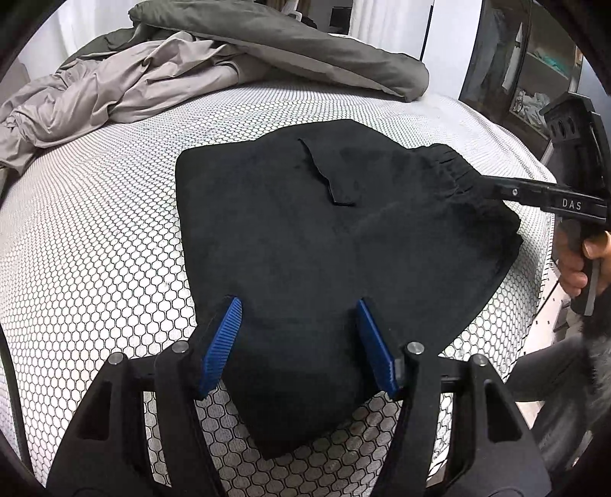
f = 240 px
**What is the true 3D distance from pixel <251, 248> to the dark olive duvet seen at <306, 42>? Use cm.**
58.0 cm

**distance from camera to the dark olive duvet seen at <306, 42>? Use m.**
0.433 m

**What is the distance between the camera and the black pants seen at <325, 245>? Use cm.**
17.9 cm

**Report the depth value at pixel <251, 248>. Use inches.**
6.9 in

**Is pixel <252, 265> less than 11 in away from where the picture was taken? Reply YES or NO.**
YES

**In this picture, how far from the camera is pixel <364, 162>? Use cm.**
24.9 cm

